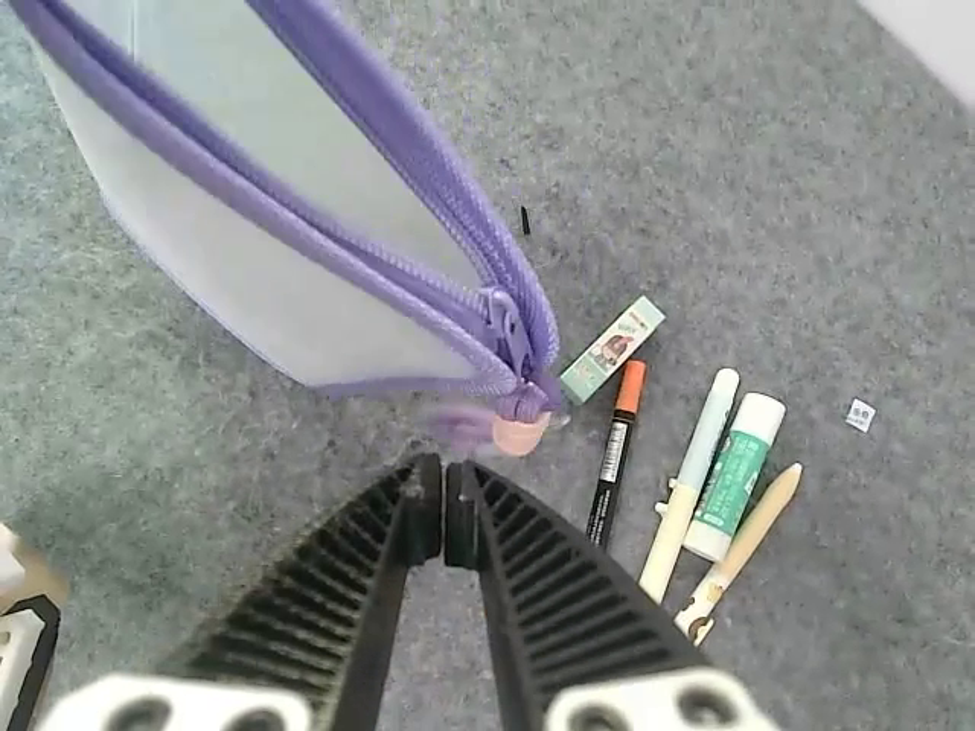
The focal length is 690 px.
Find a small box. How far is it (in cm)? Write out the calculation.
Position in the image: (614, 347)
Edge pixels: (568, 393), (655, 306)
Size in pixels = sqrt((655 - 568)**2 + (393 - 306)**2) = 123 px
True size ~ 6.3 cm
Distance = focal length * true size / size in pixels = 690 * 6.3 / 123 = 35.3 cm
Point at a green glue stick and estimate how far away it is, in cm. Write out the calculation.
Position in the image: (735, 472)
Edge pixels: (701, 557), (766, 396)
Size in pixels = sqrt((766 - 701)**2 + (557 - 396)**2) = 174 px
True size ~ 8.3 cm
Distance = focal length * true size / size in pixels = 690 * 8.3 / 174 = 32.9 cm
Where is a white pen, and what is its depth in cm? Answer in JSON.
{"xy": [692, 482], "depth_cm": 32.7}
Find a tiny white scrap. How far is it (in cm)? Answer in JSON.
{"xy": [861, 413], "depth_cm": 35.0}
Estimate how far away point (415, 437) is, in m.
0.327
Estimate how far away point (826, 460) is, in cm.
34.4
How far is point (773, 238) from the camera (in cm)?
36.3
